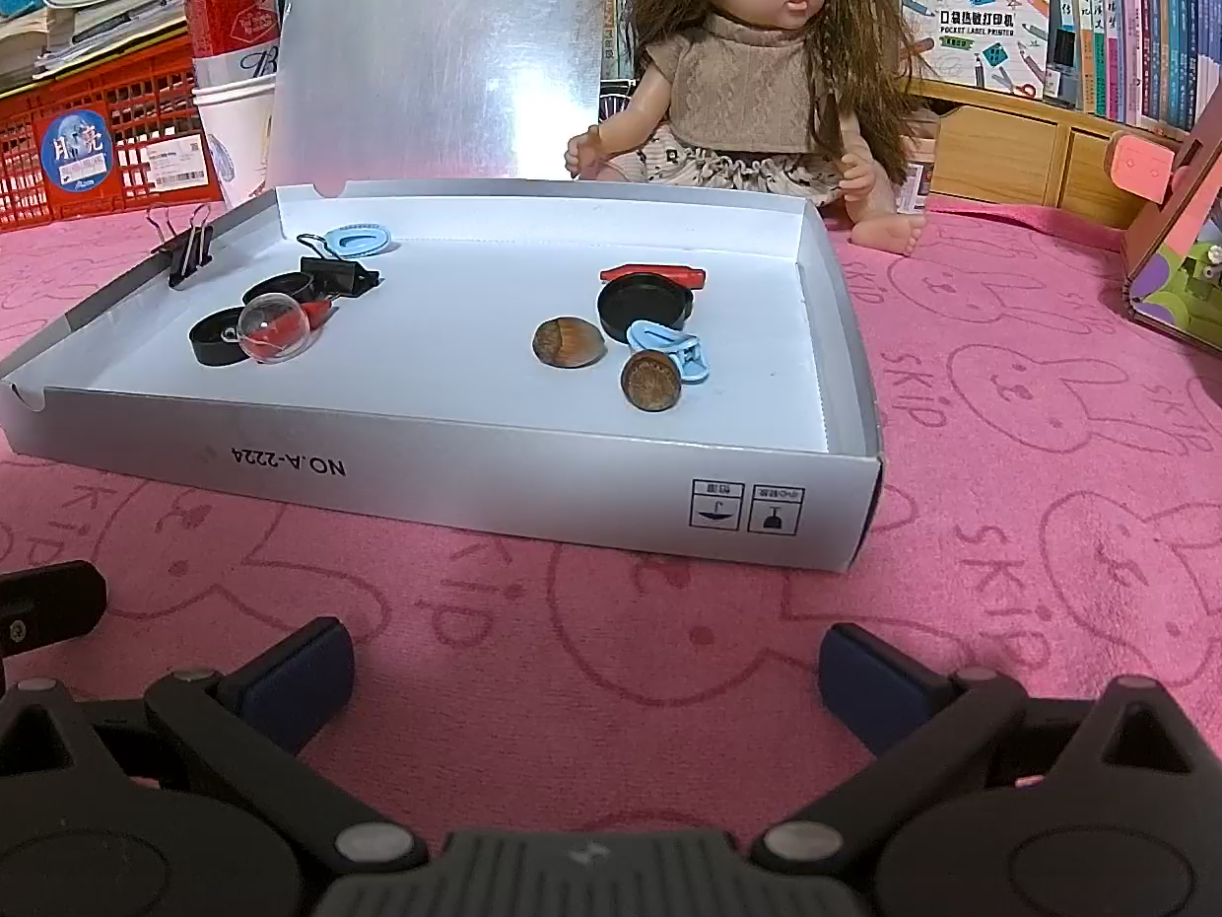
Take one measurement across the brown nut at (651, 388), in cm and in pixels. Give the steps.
True span ~ 1.9 cm
Opposite edges: (651, 350), (651, 411)
Apparent span = 411 - 350 = 61 px
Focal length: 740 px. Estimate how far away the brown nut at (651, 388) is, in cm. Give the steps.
Depth = focal length * true span / apparent span = 740 * 1.9 / 61 = 23.0 cm
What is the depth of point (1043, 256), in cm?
38.8
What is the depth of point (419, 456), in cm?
17.8
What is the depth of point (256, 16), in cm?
38.6
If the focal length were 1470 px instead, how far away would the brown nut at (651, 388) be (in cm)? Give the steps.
Depth = focal length * true span / apparent span = 1470 * 1.9 / 61 = 45.8 cm
